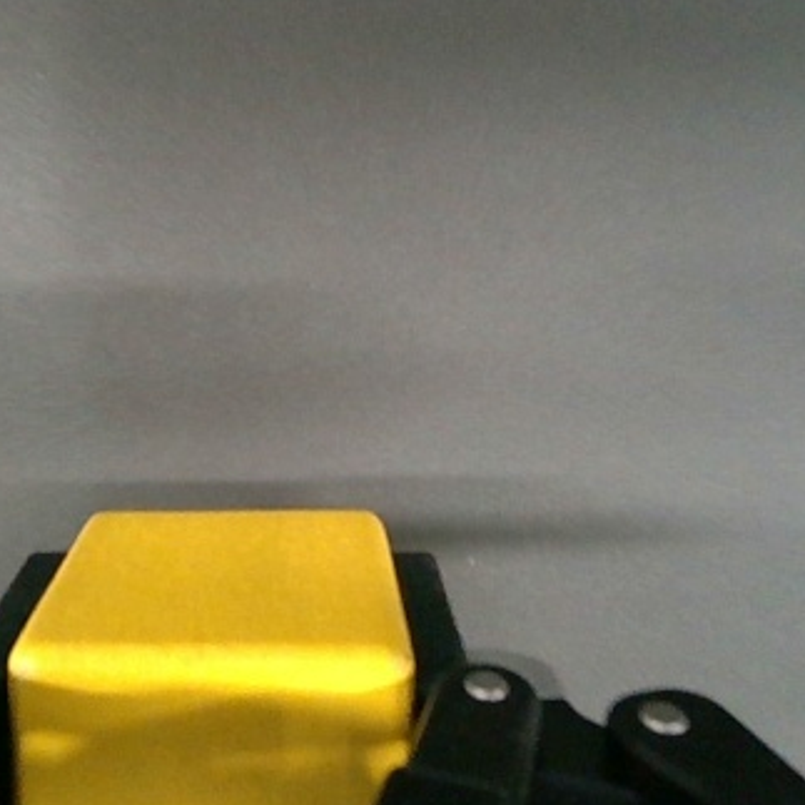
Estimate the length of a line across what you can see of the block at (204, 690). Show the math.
True span ≈ 4.9 cm
Endpoints: (11, 690), (414, 690)
Apparent span = 414 − 11 = 403 px
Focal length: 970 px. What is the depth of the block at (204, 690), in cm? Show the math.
Distance = focal length × true span / apparent span = 970 × 4.9 / 403 = 11.8 cm
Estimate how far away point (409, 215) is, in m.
0.202
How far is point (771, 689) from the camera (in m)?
0.208
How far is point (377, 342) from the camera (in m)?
0.204
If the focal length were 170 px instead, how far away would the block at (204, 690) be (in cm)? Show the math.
Distance = focal length × true span / apparent span = 170 × 4.9 / 403 = 2.1 cm
